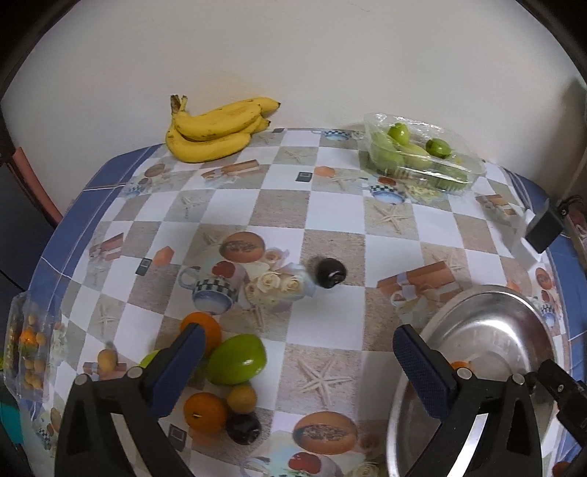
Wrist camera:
<question>what's the real distance the surface at 139,323 to the surface at 398,284
Measure in m.</question>
<answer>0.277</answer>
<question>what's the real distance the surface at 215,442 to the surface at 188,417
Measure in m.</question>
<answer>0.039</answer>
<question>what's the real distance the surface at 196,336 to the surface at 418,381
Measure in m.</question>
<answer>0.102</answer>
